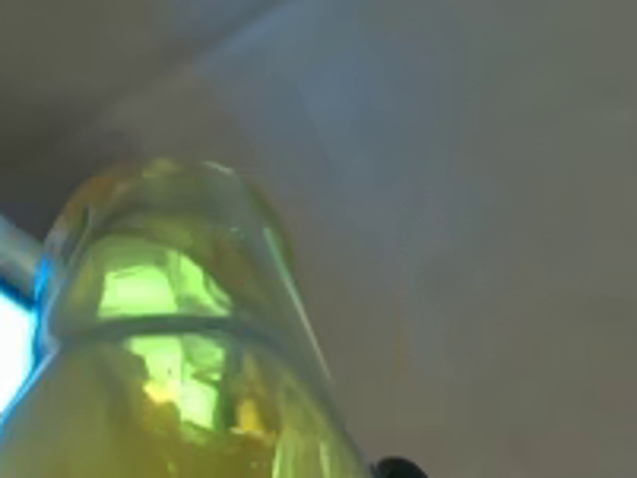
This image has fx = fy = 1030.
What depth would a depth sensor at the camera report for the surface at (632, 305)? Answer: 23.2 centimetres
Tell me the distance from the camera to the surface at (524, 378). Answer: 25.0 centimetres
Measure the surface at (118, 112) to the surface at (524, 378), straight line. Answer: 11.2 centimetres
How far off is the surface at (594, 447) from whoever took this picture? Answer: 25.6 centimetres
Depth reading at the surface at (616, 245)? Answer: 22.5 centimetres
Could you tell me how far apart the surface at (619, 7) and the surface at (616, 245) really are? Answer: 5.3 centimetres
